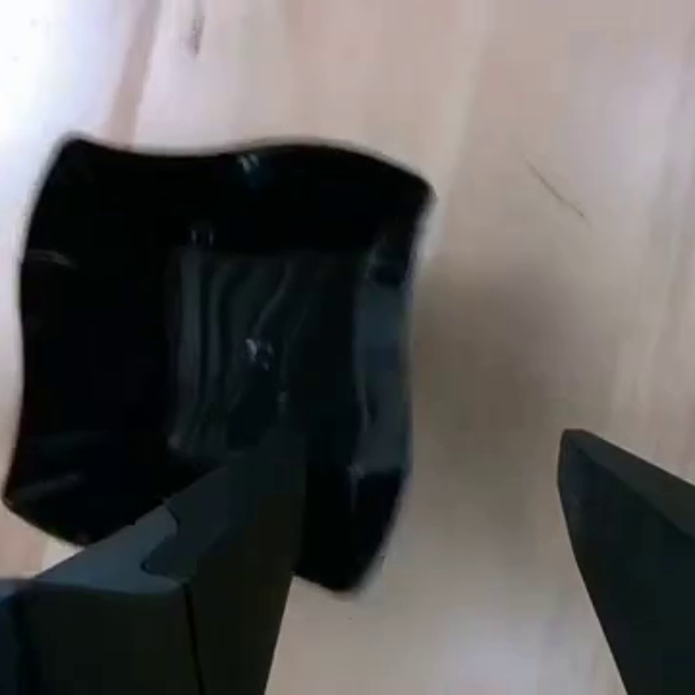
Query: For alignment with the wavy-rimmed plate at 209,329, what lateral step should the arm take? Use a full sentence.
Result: I need to move sideways to line up with the wavy-rimmed plate at 209,329, and the move is 2.2 inches left.
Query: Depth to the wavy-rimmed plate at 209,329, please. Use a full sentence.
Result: The depth of the wavy-rimmed plate at 209,329 is 6.4 inches.
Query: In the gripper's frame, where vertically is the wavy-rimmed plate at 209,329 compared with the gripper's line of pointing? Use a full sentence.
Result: Aligning the fingers with the wavy-rimmed plate at 209,329, as seen in the wrist camera, takes a vertical move of 0.2 inches up.
